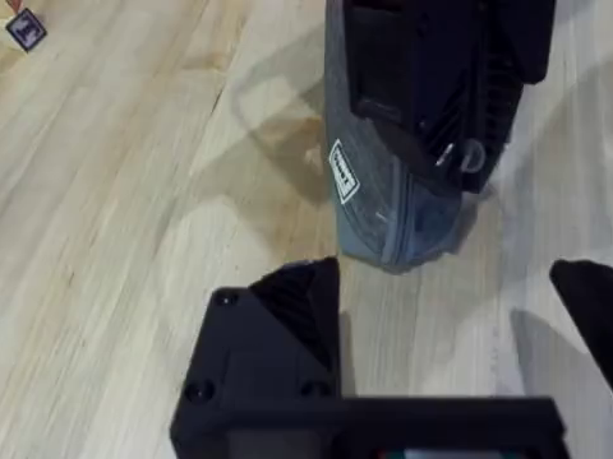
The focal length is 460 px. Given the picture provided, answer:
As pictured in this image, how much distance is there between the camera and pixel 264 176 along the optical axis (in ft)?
1.142

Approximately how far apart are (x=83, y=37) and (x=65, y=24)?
31 millimetres

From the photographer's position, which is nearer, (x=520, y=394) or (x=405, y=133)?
(x=405, y=133)

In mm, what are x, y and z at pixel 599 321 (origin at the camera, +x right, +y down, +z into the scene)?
(107, 34, 161)

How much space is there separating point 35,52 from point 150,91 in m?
0.137

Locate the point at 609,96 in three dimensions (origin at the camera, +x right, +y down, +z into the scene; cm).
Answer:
(22.6, -10.0, 33.2)

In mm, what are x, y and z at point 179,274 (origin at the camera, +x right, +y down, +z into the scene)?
(-85, 31, 322)

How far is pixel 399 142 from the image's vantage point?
18.5 centimetres

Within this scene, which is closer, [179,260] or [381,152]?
[381,152]

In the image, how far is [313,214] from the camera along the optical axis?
32.7 cm

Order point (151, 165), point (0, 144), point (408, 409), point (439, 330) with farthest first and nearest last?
point (0, 144), point (151, 165), point (439, 330), point (408, 409)

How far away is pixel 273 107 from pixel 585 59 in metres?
0.249

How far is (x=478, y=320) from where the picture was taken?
27.4 cm

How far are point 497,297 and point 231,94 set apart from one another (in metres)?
0.261

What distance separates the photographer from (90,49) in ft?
1.466

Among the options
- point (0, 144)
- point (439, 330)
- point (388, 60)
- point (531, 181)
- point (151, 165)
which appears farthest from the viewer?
point (0, 144)

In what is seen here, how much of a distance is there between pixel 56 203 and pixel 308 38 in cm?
24.4

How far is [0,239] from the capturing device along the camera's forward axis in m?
0.360

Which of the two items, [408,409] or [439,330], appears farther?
[439,330]

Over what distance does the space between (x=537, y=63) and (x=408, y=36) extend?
0.243 feet

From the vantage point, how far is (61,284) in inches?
13.11

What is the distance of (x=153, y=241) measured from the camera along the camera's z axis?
337 millimetres

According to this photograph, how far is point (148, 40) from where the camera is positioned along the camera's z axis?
440mm
